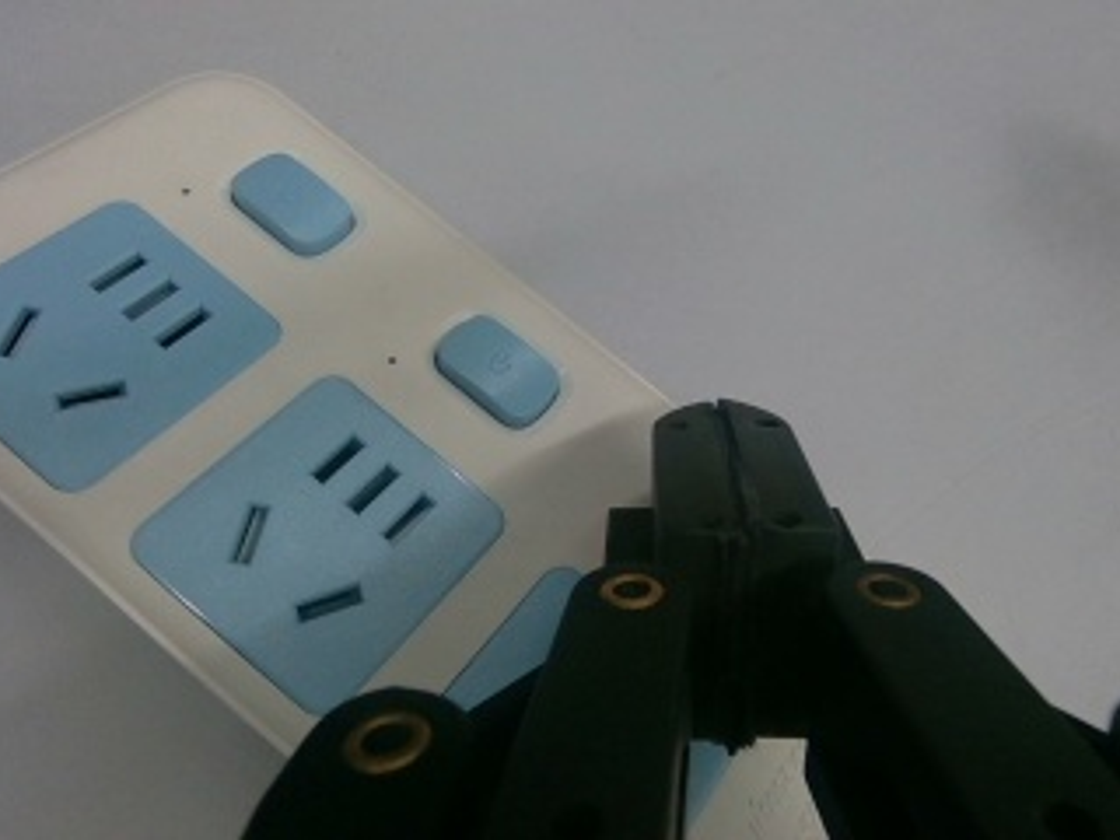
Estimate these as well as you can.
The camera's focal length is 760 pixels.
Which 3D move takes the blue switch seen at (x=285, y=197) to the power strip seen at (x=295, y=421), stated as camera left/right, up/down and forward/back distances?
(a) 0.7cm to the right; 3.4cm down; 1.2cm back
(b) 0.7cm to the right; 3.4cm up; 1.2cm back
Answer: a
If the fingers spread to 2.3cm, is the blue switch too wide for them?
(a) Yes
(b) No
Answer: b
